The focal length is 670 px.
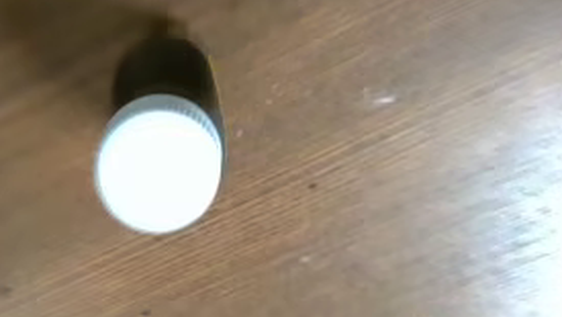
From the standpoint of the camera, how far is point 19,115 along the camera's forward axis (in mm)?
253

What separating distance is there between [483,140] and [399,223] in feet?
0.152

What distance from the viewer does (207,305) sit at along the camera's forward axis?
28.5 cm

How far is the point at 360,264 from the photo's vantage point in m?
0.287

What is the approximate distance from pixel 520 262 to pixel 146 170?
19.5 centimetres

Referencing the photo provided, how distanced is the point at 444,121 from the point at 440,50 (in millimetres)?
28

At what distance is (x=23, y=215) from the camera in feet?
0.868

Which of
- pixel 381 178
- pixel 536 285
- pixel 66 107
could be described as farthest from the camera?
pixel 536 285

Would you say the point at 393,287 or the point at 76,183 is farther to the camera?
the point at 393,287

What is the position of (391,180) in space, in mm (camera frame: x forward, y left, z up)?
(279, -43, -9)

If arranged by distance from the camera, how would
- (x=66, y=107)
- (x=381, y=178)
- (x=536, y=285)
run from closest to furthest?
(x=66, y=107) → (x=381, y=178) → (x=536, y=285)

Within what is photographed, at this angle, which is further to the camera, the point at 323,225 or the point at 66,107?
the point at 323,225

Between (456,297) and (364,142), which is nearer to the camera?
(364,142)

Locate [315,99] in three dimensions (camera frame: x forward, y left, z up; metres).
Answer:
(0.266, -0.013, 0.023)

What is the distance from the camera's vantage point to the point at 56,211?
0.266 metres

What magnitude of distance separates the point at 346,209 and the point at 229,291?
0.196ft

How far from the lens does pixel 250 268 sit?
0.927ft

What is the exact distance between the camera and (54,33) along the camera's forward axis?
9.71 inches

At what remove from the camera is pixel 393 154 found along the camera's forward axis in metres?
0.276

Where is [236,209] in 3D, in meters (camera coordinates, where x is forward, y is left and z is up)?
(0.275, 0.019, -0.021)

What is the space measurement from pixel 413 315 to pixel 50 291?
0.156 metres

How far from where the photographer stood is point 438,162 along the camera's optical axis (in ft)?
0.915

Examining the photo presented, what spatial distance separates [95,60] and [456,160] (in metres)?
0.149
